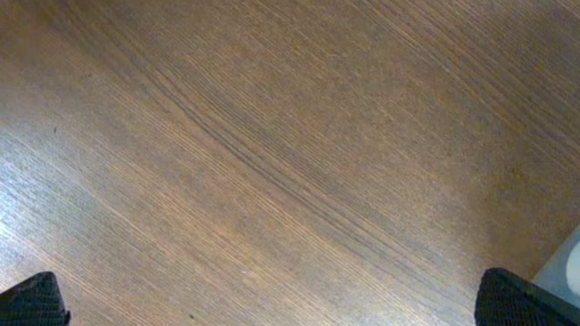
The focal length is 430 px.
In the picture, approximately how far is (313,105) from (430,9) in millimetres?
126

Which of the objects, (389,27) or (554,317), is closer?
(554,317)

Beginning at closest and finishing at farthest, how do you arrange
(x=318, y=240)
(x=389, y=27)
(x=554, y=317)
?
(x=554, y=317), (x=389, y=27), (x=318, y=240)

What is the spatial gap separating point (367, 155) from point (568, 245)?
0.187 meters

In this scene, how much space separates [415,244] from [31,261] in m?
0.348

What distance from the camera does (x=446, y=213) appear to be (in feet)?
1.252

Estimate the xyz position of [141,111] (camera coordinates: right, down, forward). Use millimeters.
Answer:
(-129, -45, 371)

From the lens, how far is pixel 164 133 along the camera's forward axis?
14.70 inches

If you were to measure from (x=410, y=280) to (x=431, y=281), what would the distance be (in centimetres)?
1.9

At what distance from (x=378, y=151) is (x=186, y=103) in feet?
0.559

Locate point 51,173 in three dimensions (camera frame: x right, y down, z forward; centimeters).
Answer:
(-21.4, 0.9, 37.9)

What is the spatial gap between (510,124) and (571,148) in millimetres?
57

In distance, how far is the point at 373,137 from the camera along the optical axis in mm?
373

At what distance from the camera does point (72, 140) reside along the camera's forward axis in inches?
14.75

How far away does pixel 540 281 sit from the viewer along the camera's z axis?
0.380 meters

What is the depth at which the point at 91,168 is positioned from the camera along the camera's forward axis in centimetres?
37.8

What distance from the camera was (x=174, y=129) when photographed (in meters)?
0.373

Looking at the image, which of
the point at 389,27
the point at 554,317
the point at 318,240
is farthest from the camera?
the point at 318,240

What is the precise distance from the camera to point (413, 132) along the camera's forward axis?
37.2cm

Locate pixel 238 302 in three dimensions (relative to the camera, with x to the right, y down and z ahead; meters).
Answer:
(-0.046, 0.125, 0.394)

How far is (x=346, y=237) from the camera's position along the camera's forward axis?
0.385 m

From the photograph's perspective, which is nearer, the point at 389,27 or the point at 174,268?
the point at 389,27

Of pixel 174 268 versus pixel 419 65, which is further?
pixel 174 268
